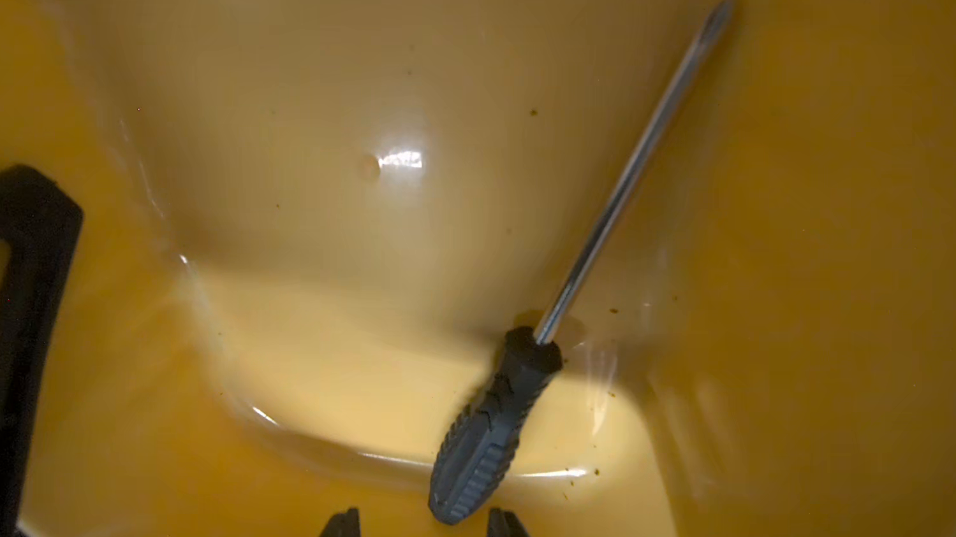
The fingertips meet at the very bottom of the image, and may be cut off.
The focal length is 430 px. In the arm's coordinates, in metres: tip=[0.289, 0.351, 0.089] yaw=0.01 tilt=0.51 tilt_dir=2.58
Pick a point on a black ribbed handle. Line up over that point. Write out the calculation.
Black ribbed handle: pixel (478, 448)
Where the gripper would land: (485, 441)
Gap right in the picture ≈ -0.003 m
Gap up in the picture ≈ -0.003 m
Picture right, in the arm's axes = (cos(yaw), sin(yaw)) = (cos(0.01), sin(0.01)) = (1.000, 0.010)
Picture up, in the arm's axes = (-sin(yaw), cos(yaw)) = (-0.010, 1.000)
Move = gap right × picture right + gap up × picture up = -0.003 × (1.000, 0.010) + (-0.003) × (-0.010, 1.000) = (-0.003, -0.003) m
Target = tip + move = (0.289, 0.351) + (-0.003, -0.003) = (0.286, 0.348) m
Distance to move = √((-0.003)² + (-0.003)²) = 0.004 m
Lined up before the move (within 0.02 m)? 0.004 < 0.02, so yes
